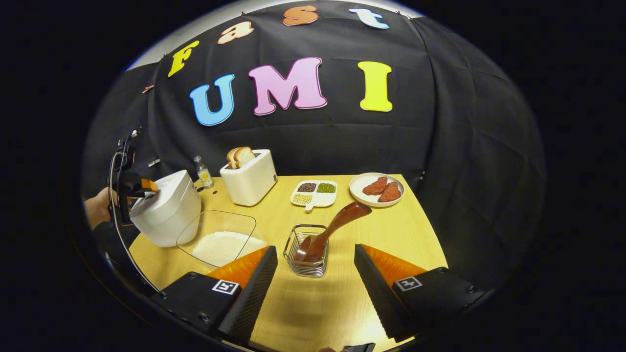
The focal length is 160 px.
Seen from the camera, pixel (277, 119) lies at a depth of 66.9 cm.
In this image, the depth of the wooden table near (391, 230) is roughly 36.1 cm.
The small bottle near (202, 172) appears at a camera distance of 63.2 cm.
Measured from the camera, the white toaster near (249, 181) is 49.5 cm away.
Judging by eye, the wooden spoon near (337, 225) is 23.9 cm from the camera.
Checking pixel (352, 113) against pixel (410, 240), the one with less depth is pixel (410, 240).
The actual distance between pixel (351, 217) and pixel (352, 113) is close to 58.8 cm.
